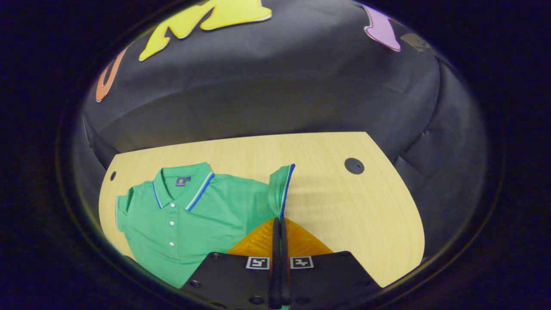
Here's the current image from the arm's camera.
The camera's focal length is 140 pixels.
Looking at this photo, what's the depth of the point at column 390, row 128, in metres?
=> 0.369 m.
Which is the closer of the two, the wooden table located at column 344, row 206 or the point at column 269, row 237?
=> The point at column 269, row 237.
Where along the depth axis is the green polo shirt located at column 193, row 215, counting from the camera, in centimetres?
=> 20.2 cm.
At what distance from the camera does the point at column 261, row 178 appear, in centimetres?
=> 28.0 cm.
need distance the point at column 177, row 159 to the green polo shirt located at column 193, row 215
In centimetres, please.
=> 20.2 cm.
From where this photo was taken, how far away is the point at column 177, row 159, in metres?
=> 0.313 m.
